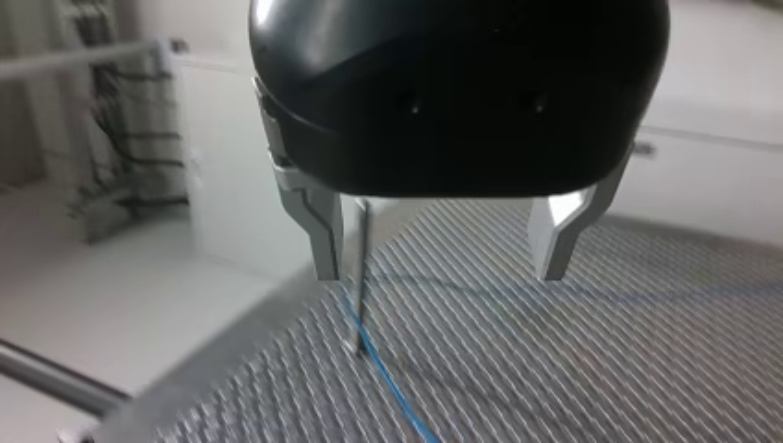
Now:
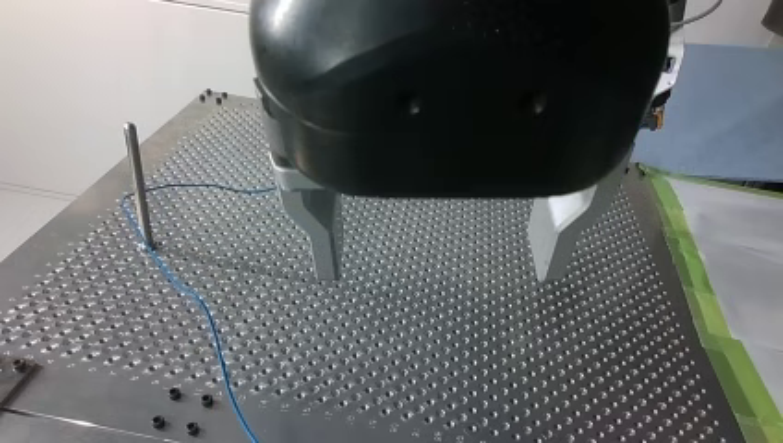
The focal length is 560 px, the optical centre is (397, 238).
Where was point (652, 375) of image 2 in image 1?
out of view
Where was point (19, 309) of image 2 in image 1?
[205, 415]
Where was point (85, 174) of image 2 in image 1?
[283, 252]
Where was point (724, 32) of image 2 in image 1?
out of view
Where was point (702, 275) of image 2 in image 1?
out of view
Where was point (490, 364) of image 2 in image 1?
out of view
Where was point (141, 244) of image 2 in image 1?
[348, 344]
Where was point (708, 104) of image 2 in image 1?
out of view
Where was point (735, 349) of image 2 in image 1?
out of view
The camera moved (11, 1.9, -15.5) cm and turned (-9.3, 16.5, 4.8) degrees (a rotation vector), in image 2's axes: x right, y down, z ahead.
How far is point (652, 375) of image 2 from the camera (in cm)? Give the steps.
Same point in image 1: out of view, so can't triangulate
Depth ≈ 59.6 cm
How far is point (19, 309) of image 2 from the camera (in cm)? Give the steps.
Same point in image 1: (205, 415)
Lens distortion: small
Without the rotation = (205, 415) rotated by (9.3, -16.5, -4.8) degrees = (27, 362)
Disparity in y = 362 − 309 = 53 px
Pixels from centre = 362 − 238 = 124 px
Depth = (focal length × move down − pixels from centre × move ahead) ÷ disparity = (560 × 1.9 − 124 × (-15.5)) ÷ 53 = (1064 − (-1922)) ÷ 53 = 2986 ÷ 53 = 56.3 cm
